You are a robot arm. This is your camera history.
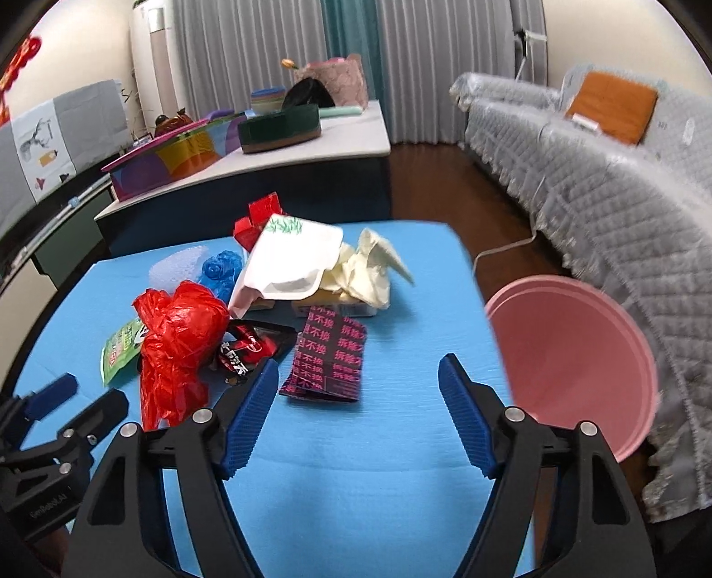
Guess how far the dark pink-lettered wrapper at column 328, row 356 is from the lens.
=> 20.1 cm.
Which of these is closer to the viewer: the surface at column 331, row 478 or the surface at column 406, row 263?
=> The surface at column 331, row 478.
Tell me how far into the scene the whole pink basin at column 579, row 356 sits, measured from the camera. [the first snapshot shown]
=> 30.5 cm.
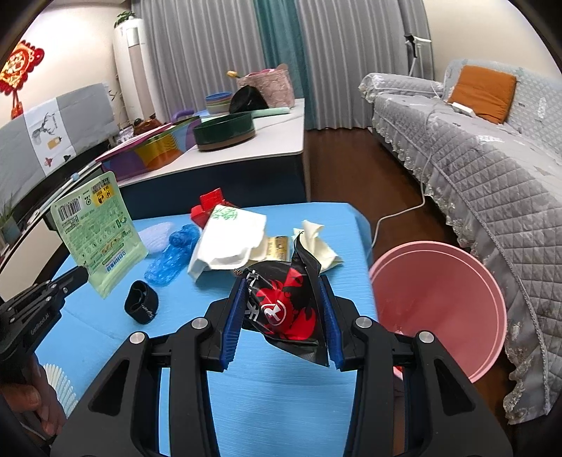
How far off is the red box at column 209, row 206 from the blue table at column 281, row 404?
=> 26.3 cm.
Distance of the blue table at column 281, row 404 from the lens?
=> 14.9 cm.
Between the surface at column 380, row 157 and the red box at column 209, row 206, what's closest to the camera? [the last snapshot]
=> The red box at column 209, row 206.
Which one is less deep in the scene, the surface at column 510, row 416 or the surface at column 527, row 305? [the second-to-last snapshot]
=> The surface at column 510, row 416.
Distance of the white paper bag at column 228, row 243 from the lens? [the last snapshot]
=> 24.8 cm.
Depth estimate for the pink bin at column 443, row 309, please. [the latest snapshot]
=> 32.5 cm.
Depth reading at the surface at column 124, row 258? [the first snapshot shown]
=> 41.1 cm.
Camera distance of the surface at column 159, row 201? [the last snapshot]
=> 42.3 cm.
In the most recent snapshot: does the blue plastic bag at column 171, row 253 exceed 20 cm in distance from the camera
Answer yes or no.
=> Yes.
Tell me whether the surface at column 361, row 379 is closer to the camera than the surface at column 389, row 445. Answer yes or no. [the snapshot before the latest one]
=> No.
